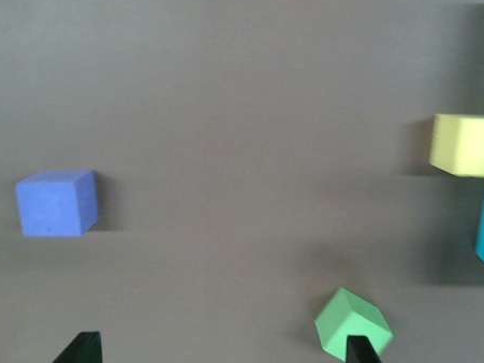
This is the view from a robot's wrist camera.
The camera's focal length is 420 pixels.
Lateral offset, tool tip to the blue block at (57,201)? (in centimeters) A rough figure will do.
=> Left: 19 centimeters.
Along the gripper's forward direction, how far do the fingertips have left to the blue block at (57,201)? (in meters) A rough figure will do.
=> About 0.27 meters.
